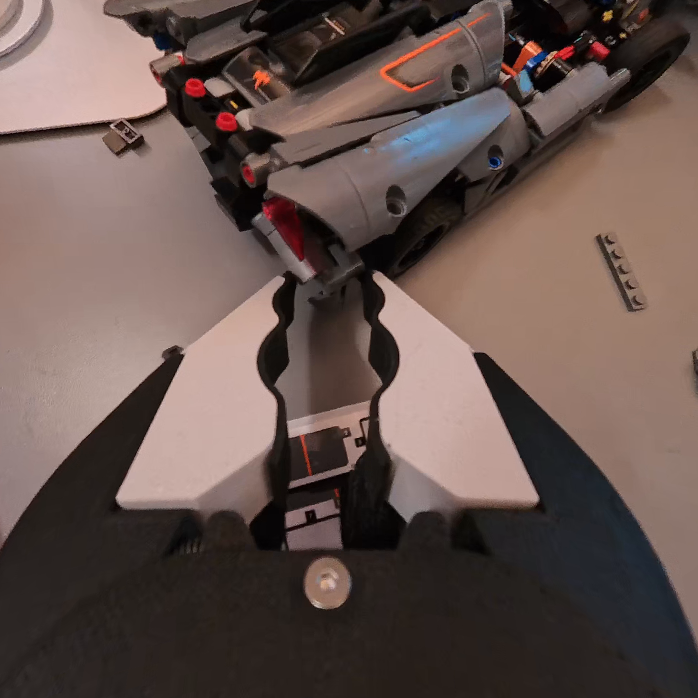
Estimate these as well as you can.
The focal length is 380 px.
At what distance from the camera does the grey table seen at column 21, row 254 appear? In cm, please.
The camera is 16.7 cm from the grey table seen at column 21, row 254.
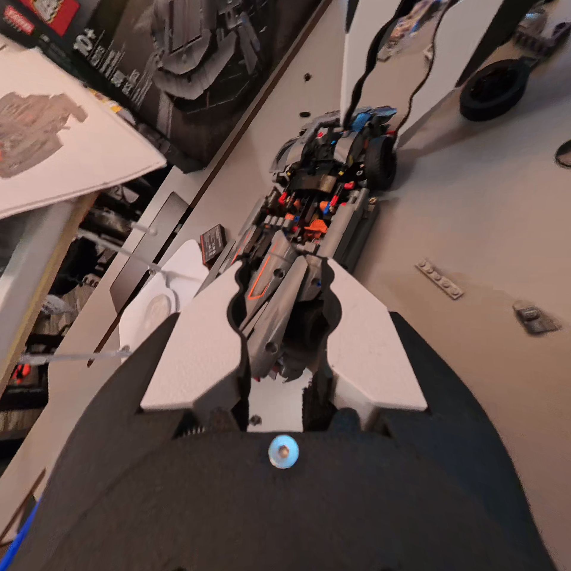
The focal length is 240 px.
At what distance from the camera does the loose tyre seen at column 491, row 89 appear? In cm, please.
The camera is 19.7 cm from the loose tyre seen at column 491, row 89.
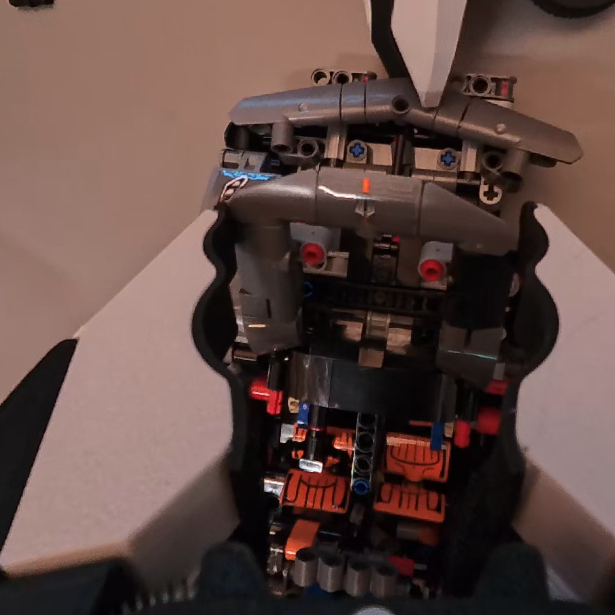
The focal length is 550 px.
At what distance from the camera does the spot at column 290, row 276 appear? In cm, please.
The camera is 14.5 cm from the spot at column 290, row 276.
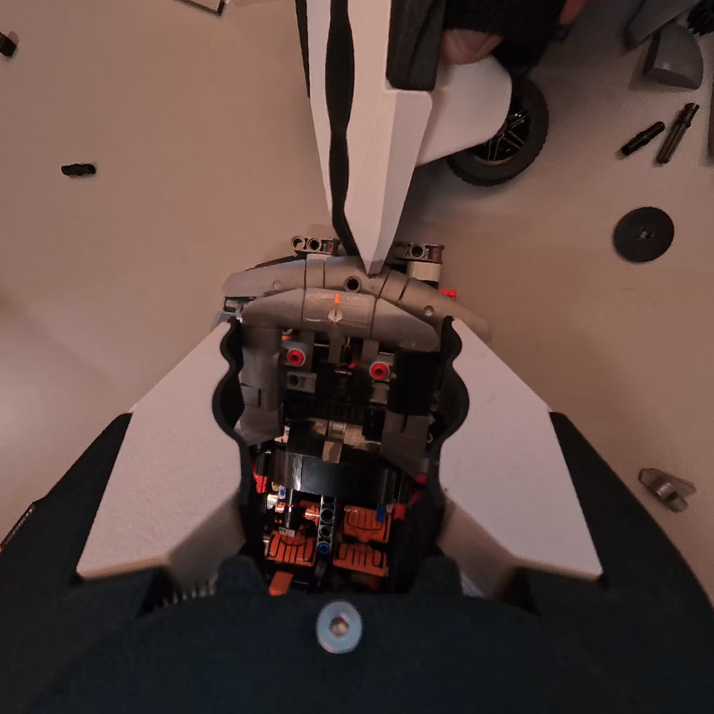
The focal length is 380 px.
At what distance from the camera does the spot at column 408, row 44 appear? In cm, please.
The camera is 9.8 cm from the spot at column 408, row 44.
